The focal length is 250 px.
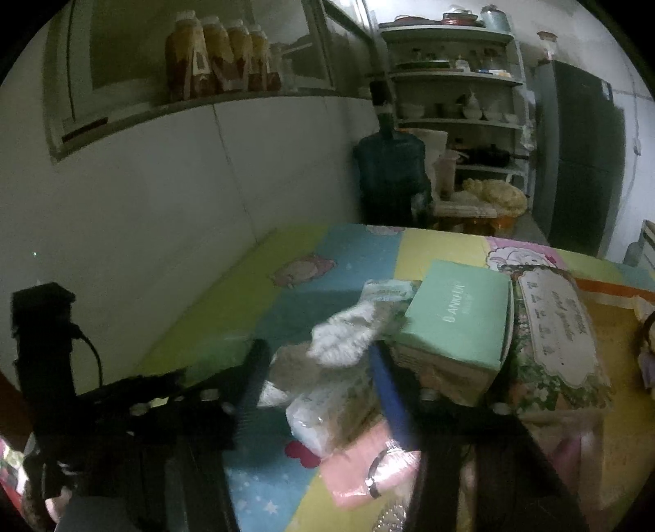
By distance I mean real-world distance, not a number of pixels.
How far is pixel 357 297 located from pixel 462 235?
0.660 ft

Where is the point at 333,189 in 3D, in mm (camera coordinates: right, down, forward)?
(33, -270, 723)

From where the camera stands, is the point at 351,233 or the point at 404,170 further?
the point at 404,170

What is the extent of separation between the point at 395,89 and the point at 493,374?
211.6 centimetres

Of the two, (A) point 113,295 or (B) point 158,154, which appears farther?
(B) point 158,154

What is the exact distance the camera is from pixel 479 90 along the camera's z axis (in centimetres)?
120.8

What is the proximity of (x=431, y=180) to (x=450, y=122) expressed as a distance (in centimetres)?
91.7

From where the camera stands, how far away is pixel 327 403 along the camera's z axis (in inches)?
4.67

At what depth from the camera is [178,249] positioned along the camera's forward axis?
30.2 cm

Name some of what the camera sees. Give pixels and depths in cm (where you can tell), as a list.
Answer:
- mint-green box (455, 310): 13.9 cm
- clear-wrapped pack (327, 404)
- water jug (389, 172)
- ring (391, 518)
- floral tissue pack (556, 332)

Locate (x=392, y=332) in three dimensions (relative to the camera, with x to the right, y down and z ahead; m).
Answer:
(0.041, 0.030, 0.140)

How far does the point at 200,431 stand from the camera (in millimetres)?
60

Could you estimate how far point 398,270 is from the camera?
11.51 inches

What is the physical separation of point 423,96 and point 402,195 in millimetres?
1349

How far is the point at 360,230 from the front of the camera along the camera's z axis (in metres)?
0.396

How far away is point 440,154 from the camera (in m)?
1.029

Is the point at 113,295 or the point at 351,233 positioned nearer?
the point at 113,295

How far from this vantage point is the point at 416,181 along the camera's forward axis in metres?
0.816
